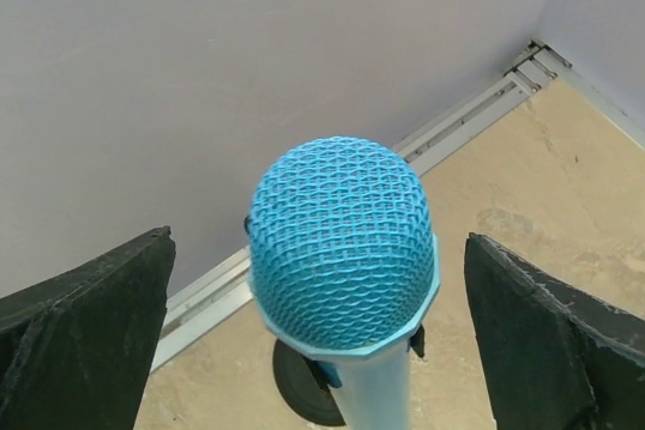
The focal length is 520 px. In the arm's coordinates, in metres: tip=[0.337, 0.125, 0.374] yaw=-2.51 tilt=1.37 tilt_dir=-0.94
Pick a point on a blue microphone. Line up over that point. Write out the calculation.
Blue microphone: at (342, 244)
Going straight down, the gripper lands at: (319, 243)
Offset right in the image ≈ 0.007 m
Offset up in the image ≈ -0.015 m
Image right, in the arm's axes = (cos(yaw), sin(yaw)) = (cos(-2.51), sin(-2.51)) = (-0.807, -0.590)
Image up, in the arm's axes = (-sin(yaw), cos(yaw)) = (0.590, -0.807)
Move = offset right × image right + offset up × image up = 0.007 × (-0.807, -0.590) + (-0.015) × (0.590, -0.807) = (-0.014, 0.008) m
Target = tip + move = (0.337, 0.125) + (-0.014, 0.008) = (0.323, 0.133) m
Length of the move = √((-0.014)² + 0.008²) = 0.016 m
Lined up before moving (within 0.02 m)? 0.016 < 0.02, so yes
